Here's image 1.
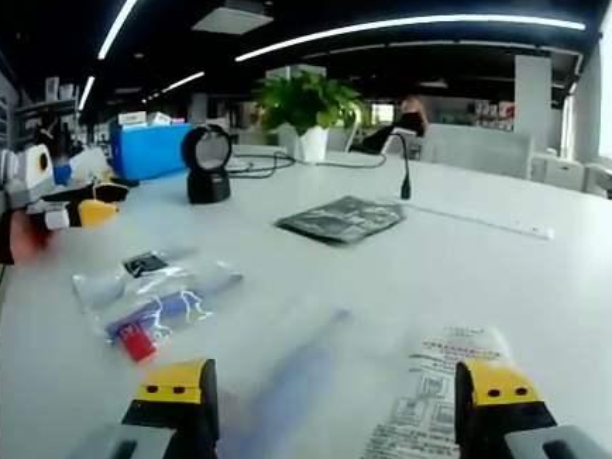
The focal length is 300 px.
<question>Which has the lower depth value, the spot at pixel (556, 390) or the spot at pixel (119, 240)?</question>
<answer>The spot at pixel (556, 390)</answer>
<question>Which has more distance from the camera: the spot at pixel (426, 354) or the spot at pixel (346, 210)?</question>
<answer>The spot at pixel (346, 210)</answer>
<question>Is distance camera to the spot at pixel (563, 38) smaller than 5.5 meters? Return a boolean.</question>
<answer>True</answer>
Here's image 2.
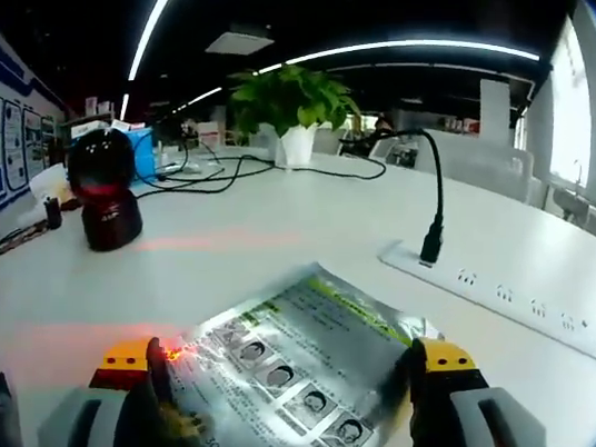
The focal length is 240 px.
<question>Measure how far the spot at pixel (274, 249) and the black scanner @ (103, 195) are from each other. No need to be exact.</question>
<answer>About 0.20 meters</answer>
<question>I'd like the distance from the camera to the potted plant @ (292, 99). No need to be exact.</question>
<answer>About 0.54 meters</answer>
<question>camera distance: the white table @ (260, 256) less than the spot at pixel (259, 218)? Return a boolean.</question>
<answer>True</answer>
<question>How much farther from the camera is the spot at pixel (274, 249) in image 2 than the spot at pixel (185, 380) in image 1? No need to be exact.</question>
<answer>0.13 meters</answer>
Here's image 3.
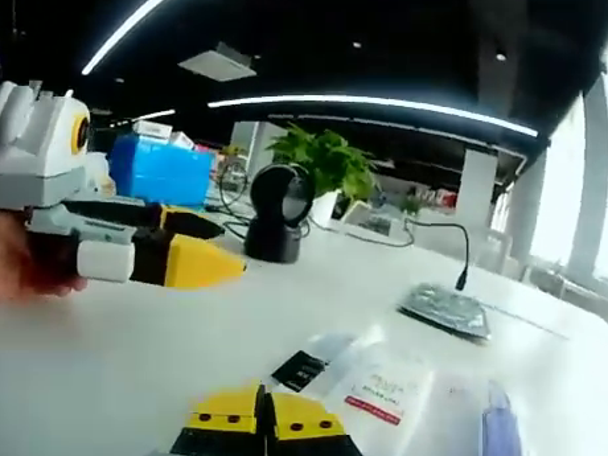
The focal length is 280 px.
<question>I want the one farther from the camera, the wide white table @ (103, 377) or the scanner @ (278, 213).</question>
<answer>The scanner</answer>
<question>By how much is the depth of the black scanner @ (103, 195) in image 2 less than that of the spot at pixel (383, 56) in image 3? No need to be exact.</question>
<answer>2.65 meters</answer>
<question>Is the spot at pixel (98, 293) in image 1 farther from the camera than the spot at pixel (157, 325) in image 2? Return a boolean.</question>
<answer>True</answer>
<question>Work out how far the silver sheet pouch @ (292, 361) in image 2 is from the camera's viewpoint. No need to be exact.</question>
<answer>About 0.11 meters</answer>
